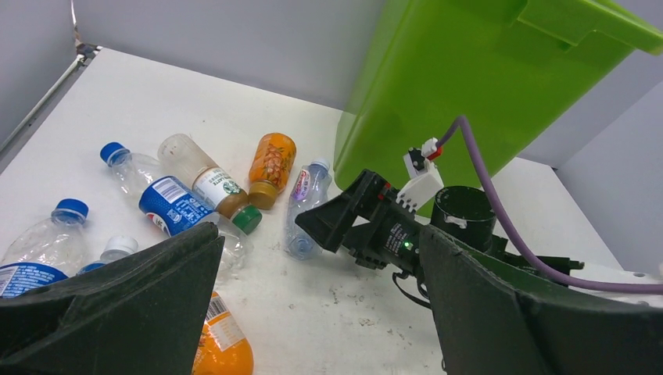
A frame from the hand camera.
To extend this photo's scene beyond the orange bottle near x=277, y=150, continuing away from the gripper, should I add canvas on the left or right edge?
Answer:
left
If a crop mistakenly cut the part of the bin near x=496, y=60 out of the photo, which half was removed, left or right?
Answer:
right
